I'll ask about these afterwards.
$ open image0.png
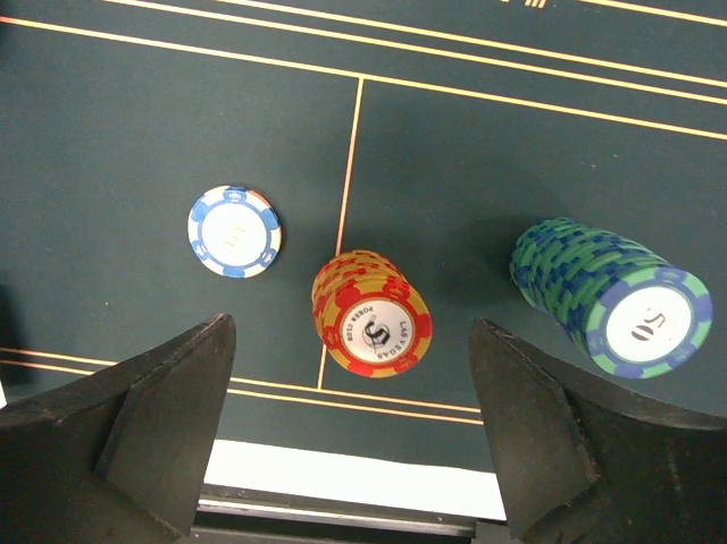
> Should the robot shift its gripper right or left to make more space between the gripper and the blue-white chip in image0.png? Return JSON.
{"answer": "right"}
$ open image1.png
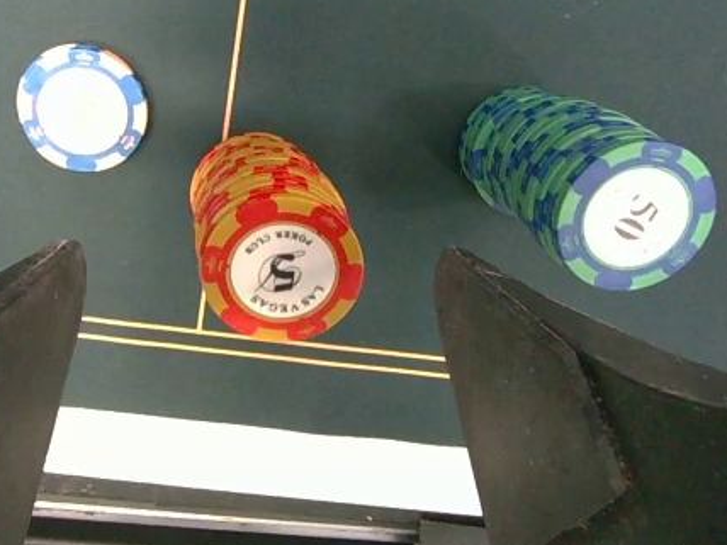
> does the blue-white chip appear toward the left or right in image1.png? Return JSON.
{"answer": "left"}
